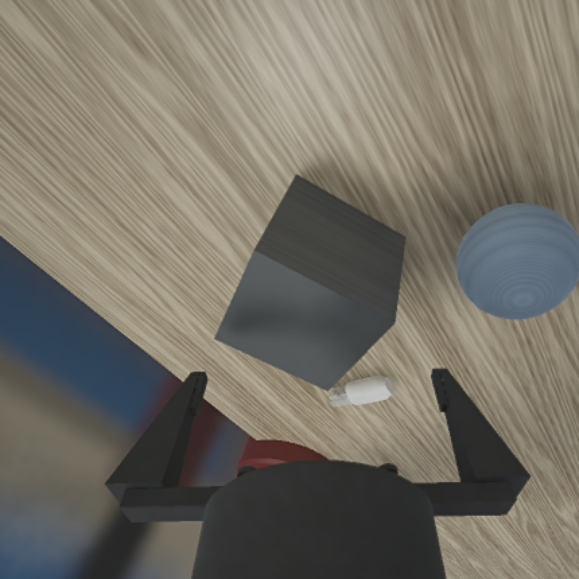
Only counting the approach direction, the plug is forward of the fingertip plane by 57mm.
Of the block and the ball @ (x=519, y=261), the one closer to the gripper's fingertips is the block.
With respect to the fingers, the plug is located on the right.
